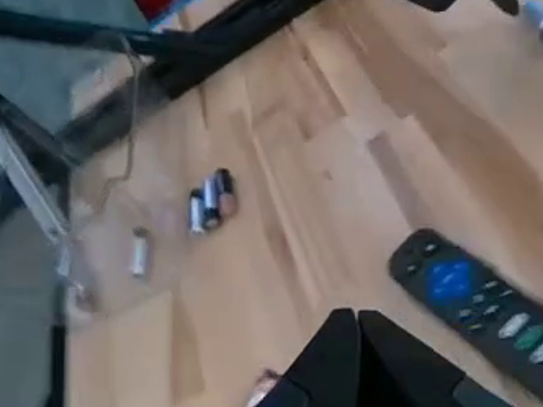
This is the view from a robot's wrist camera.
### I want the one farther from the camera, pixel (x=352, y=360) or pixel (x=262, y=62). Tell me briefly.
The farther one is pixel (x=262, y=62).

### Report the depth value at pixel (x=401, y=7). Measure in centimetres. Tell me briefly.
The camera is 50.2 centimetres from pixel (x=401, y=7).

### Need depth of pixel (x=448, y=344) from the camera. Measure in centimetres. Tell me briefly.
Somewhere near 30.2 centimetres.

